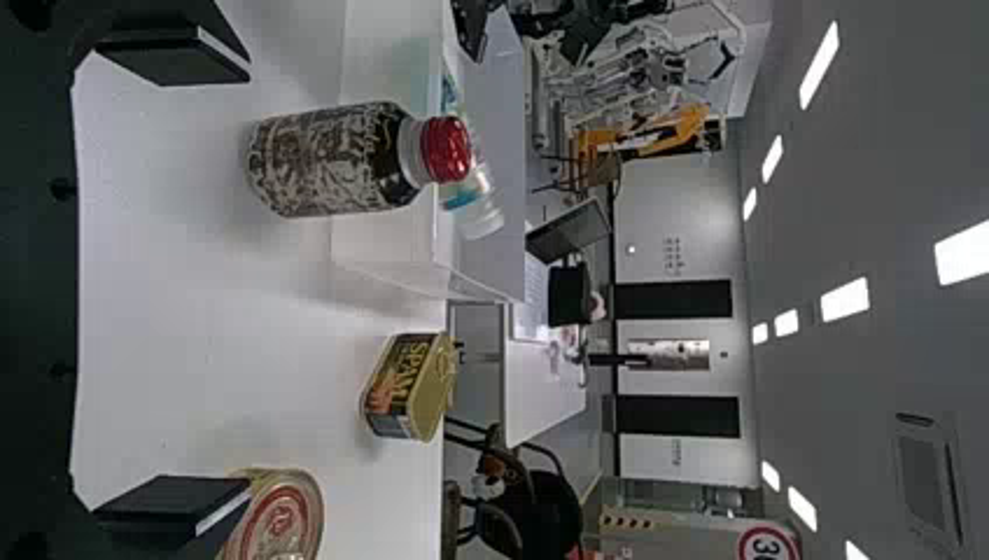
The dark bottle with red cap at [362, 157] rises thirteen centimetres from the work surface.
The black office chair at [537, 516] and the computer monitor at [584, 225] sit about ninety-seven centimetres from each other.
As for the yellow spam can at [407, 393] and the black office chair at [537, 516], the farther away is the black office chair.
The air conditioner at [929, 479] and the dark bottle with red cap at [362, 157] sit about four hundred forty-five centimetres from each other.
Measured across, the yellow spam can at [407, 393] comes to seven centimetres.
